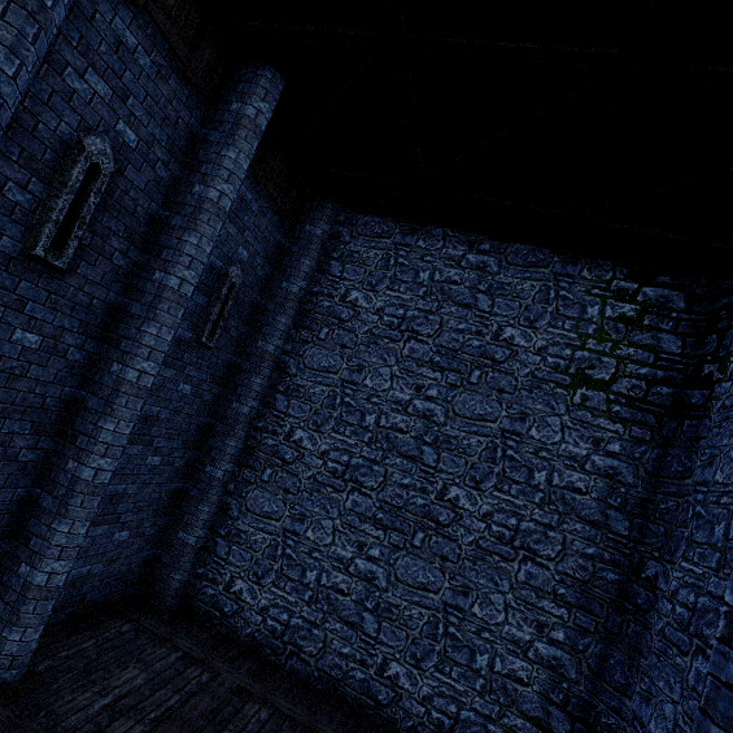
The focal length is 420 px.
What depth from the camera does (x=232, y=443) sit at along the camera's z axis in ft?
29.8

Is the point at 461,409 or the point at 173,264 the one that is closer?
the point at 173,264

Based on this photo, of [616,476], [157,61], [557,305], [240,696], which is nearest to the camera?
[157,61]

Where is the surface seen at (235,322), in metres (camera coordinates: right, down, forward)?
(-2.87, -0.95, 9.08)

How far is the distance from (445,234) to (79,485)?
27.6ft

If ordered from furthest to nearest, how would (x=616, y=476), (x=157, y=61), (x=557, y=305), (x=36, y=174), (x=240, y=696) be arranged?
(x=557, y=305) → (x=616, y=476) → (x=240, y=696) → (x=157, y=61) → (x=36, y=174)

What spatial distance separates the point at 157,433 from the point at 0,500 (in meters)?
2.62

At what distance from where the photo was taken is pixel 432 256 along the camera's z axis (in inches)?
375

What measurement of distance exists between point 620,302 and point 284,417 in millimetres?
7371

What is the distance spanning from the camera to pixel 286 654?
8033mm

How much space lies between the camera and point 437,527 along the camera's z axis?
26.4ft

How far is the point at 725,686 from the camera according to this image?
6.76 ft

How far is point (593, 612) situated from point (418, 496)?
3.56m

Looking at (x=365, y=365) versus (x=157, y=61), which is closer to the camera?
(x=157, y=61)

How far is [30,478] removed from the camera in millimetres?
5687

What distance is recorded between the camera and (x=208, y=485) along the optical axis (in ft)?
29.3

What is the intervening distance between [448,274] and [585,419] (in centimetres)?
411

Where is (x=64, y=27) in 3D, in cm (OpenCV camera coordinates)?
(-332, -371, 467)

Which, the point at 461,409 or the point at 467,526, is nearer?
the point at 467,526

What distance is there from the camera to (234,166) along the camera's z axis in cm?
662

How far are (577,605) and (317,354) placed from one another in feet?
23.0

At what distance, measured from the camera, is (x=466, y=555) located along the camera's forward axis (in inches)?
308

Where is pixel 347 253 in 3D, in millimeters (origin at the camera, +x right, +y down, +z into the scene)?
(-467, -2671, 10010)
